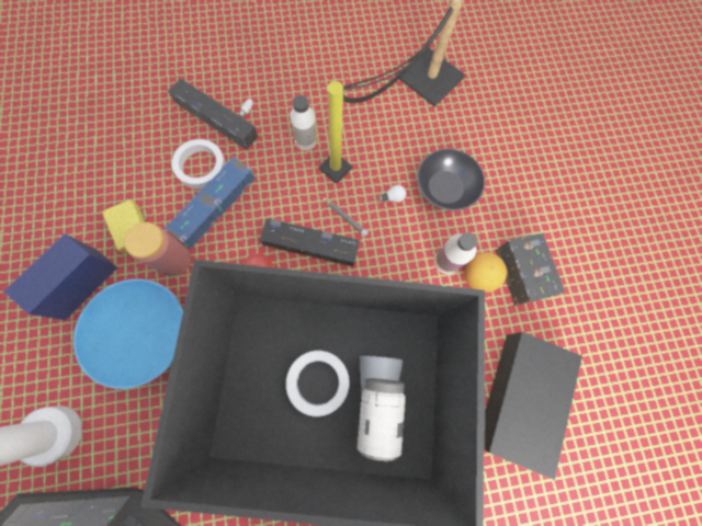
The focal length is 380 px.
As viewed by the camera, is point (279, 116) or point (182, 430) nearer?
point (182, 430)

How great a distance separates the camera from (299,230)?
73.2cm

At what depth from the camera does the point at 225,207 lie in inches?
30.07

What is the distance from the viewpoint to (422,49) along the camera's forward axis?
722mm

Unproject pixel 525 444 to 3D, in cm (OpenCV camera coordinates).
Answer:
(28.3, 29.3, 61.9)

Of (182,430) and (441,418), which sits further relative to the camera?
(441,418)

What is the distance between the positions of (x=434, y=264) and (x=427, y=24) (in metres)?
0.598

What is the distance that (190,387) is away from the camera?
0.532m

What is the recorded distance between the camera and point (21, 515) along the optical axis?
0.474m

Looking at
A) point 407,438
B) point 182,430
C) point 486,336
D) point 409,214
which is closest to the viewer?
point 182,430

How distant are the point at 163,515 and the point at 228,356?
264mm

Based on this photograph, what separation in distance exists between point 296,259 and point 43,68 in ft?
2.361

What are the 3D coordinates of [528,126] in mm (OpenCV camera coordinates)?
(395, -305, 855)

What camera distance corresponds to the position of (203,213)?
0.730 m

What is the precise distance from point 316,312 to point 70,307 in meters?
0.445

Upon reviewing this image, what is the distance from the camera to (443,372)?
0.654m

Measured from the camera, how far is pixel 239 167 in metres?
0.758

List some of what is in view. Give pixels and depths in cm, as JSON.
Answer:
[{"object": "marker", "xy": [347, 217], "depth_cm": 77.0}, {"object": "bowl", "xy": [127, 333], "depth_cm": 70.1}, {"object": "bottle", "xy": [303, 123], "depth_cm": 73.2}]
